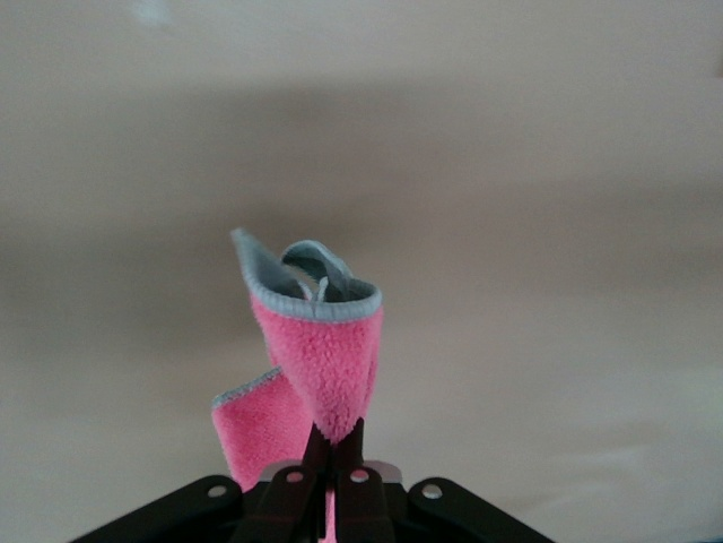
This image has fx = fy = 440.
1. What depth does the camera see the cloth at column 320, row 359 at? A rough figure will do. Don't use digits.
five inches
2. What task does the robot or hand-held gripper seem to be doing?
Holding up a cloth
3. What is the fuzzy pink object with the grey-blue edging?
It is a soft cloth, like a small towel.
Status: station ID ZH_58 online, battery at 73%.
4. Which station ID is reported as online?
ZH_58
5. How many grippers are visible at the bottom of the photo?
One
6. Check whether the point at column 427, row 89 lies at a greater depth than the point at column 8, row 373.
nope
